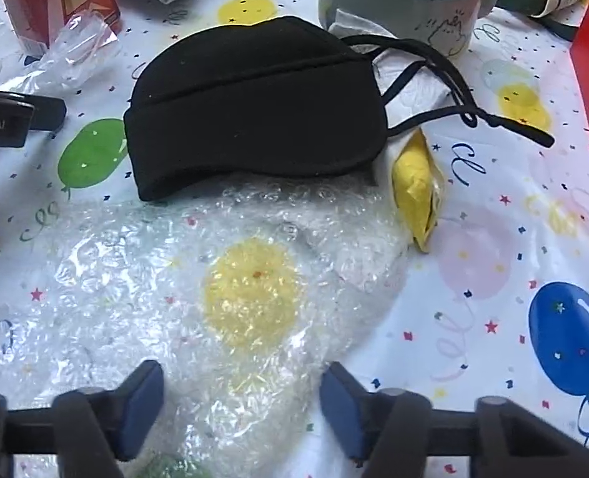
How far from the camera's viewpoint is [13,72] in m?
0.270

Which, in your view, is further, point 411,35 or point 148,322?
point 411,35

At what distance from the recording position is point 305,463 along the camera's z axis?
15.0 cm

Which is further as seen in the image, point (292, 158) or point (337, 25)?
point (337, 25)

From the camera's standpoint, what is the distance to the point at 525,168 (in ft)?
0.748

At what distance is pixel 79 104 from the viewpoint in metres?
0.246

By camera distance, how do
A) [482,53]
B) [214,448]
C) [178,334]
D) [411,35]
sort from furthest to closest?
1. [482,53]
2. [411,35]
3. [178,334]
4. [214,448]

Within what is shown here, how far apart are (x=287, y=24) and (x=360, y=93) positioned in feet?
0.229

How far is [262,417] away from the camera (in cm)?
15.8

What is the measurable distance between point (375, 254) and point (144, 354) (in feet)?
0.334

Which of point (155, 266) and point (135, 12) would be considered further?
point (135, 12)

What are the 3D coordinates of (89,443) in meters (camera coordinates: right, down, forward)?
(-0.034, 0.034, 0.068)

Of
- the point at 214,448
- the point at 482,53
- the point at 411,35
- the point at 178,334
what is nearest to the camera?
the point at 214,448

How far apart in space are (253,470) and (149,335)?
66mm

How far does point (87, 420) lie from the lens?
7.5cm

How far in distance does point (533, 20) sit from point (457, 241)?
0.255 m

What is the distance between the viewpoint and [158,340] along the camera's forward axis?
17.2 cm

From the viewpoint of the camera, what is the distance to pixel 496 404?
87 millimetres

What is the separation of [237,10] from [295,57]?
128 millimetres

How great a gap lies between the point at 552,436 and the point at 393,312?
0.109 m

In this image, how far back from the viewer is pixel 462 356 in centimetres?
17.4

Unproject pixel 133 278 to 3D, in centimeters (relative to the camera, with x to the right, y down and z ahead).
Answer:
(-6.7, 1.6, 18.5)

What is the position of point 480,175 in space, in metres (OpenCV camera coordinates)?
(0.095, -0.033, 0.223)
